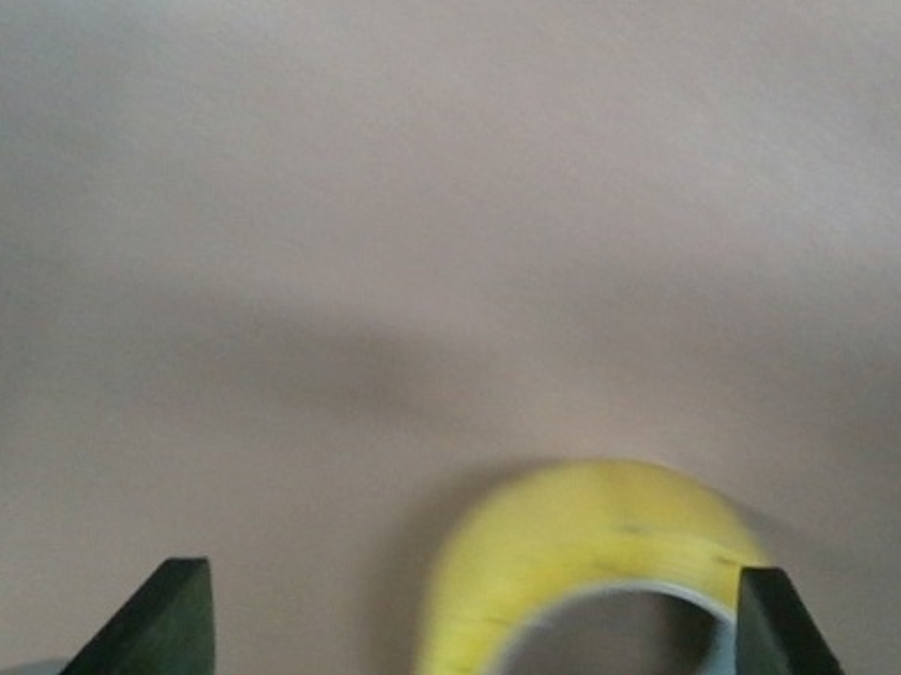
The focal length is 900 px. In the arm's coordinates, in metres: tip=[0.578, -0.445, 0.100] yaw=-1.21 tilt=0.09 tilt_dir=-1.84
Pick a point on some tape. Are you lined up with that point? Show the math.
Tape: pixel (568, 533)
Spot straight below the gripper: (473, 435)
Gap right in the image: about 0.024 m
Gap up in the image: about -0.013 m
Image right, in the arm's axes = (cos(yaw), sin(yaw)) = (cos(-1.21), sin(-1.21)) = (0.353, -0.936)
Image up, in the arm's axes = (-sin(yaw), cos(yaw)) = (0.936, 0.353)
Move = gap right * image right + gap up * image up = 0.024 * (0.353, -0.936) + (-0.013) * (0.936, 0.353) = (-0.004, -0.027) m
Goal = tip + move = (0.578, -0.445) + (-0.004, -0.027) = (0.574, -0.472) m
Length of the move = sqrt((-0.004)^2 + (-0.027)^2) = 0.027 m
Lined up (within 0.02 m)? 0.027 >= 0.02, so no
